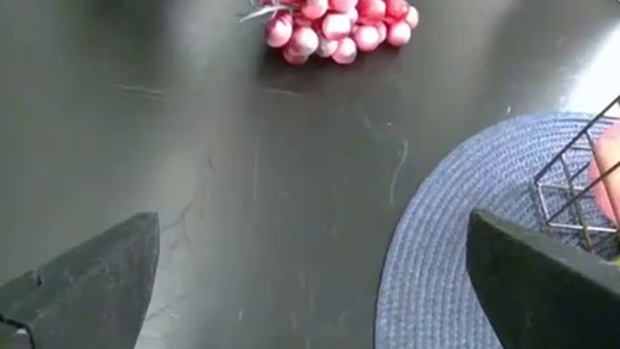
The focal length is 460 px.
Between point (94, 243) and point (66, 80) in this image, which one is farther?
point (66, 80)

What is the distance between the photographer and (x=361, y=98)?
0.319 metres

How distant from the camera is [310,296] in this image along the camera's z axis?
24.8 cm

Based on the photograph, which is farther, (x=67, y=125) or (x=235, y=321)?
(x=67, y=125)

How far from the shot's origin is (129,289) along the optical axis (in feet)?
0.284

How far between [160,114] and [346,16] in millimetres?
135

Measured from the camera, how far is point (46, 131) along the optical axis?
25.7cm

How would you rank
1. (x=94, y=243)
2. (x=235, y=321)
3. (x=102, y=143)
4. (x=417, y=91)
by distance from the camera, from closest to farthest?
(x=94, y=243)
(x=235, y=321)
(x=102, y=143)
(x=417, y=91)

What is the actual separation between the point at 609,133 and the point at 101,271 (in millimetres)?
258

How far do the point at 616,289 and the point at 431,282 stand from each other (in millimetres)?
202

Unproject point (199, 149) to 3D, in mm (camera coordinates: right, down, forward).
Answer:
(-68, -16, 274)

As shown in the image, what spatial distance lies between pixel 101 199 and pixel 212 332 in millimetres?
95

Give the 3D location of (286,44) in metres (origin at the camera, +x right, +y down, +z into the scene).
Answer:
(-0.016, -0.087, 0.298)

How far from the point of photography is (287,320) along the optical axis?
0.240 m

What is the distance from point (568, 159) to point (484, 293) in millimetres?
275

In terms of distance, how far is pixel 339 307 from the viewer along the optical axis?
0.817 ft

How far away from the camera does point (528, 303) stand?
87 mm

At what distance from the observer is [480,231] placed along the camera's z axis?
0.102 meters

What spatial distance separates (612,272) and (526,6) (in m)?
0.395

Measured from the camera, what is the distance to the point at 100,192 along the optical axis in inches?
9.75

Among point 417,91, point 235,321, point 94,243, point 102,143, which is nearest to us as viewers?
point 94,243

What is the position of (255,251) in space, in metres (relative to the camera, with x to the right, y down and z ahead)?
(-0.031, 0.043, 0.253)

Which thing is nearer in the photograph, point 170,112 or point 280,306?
point 280,306
